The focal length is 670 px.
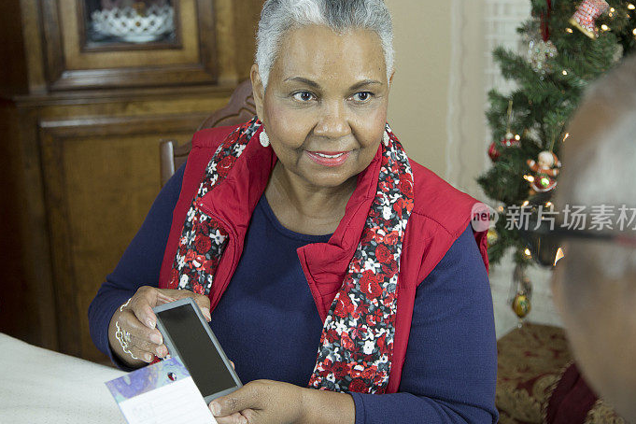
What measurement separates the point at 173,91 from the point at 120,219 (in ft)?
1.83

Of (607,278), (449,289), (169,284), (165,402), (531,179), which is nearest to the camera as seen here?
(607,278)

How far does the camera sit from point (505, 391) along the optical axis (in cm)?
262

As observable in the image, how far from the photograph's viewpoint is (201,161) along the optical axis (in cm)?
162

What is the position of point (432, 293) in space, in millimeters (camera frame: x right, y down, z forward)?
(213, 151, 1253)

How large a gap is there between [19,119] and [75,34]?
1.26ft

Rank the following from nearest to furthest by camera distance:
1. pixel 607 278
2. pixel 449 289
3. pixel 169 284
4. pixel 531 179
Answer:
pixel 607 278 < pixel 449 289 < pixel 169 284 < pixel 531 179

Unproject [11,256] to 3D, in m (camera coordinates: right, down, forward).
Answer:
(-1.28, 0.18, 2.79)

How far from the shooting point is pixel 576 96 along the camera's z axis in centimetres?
235

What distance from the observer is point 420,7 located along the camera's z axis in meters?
3.53

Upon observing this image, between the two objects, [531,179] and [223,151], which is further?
[531,179]

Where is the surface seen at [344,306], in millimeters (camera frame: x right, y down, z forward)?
(49, 177, 1256)

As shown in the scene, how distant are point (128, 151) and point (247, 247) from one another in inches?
55.2

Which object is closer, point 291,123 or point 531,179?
point 291,123

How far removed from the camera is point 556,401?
8.23ft

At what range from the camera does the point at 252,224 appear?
146 cm

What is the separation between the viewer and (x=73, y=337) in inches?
107

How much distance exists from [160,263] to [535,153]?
158 cm

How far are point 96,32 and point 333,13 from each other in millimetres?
1646

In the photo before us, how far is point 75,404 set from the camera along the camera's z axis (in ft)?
3.61

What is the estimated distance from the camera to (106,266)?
273cm

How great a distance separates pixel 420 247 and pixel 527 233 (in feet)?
2.17

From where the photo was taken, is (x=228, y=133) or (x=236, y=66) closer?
(x=228, y=133)
